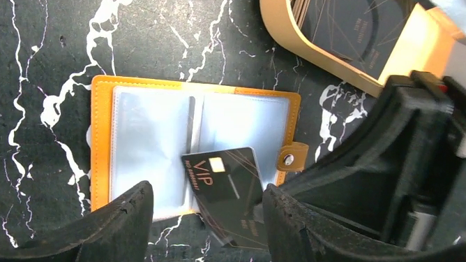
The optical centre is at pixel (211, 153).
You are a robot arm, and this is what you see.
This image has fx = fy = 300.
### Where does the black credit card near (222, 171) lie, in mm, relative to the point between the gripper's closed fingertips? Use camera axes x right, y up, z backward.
10, 5, -58

